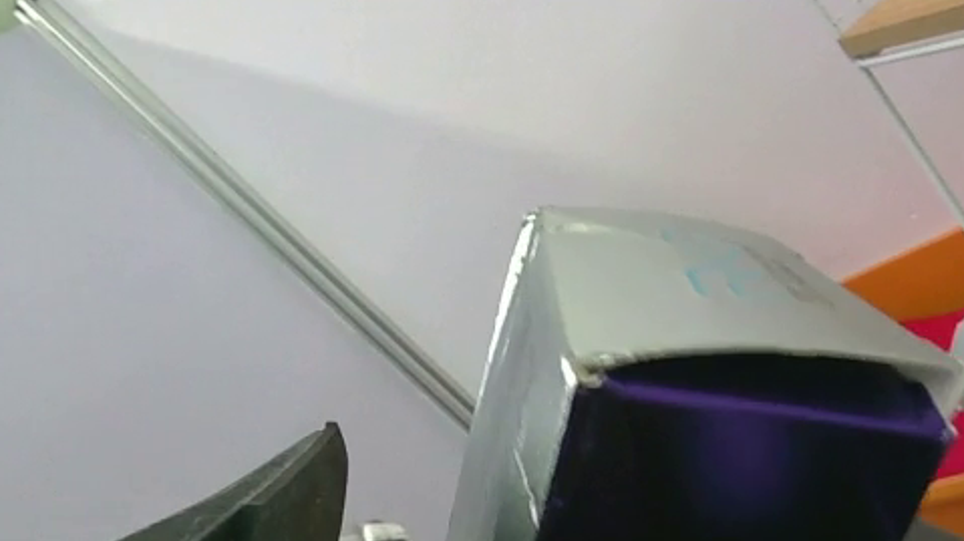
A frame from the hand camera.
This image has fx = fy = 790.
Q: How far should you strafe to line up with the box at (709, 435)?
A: 1.7 centimeters to the right.
